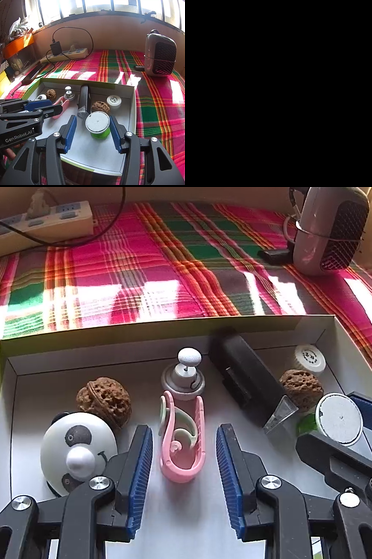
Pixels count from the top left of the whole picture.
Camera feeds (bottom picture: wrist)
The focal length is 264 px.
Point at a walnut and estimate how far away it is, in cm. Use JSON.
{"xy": [103, 400], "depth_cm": 12.5}
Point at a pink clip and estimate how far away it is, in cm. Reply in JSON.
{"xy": [181, 438], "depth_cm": 13.1}
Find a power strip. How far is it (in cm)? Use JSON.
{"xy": [13, 233], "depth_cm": 22.9}
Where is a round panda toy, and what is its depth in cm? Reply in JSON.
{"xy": [79, 449], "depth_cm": 10.7}
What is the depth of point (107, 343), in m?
0.15
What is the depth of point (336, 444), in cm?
10.1
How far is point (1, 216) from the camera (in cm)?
29.1
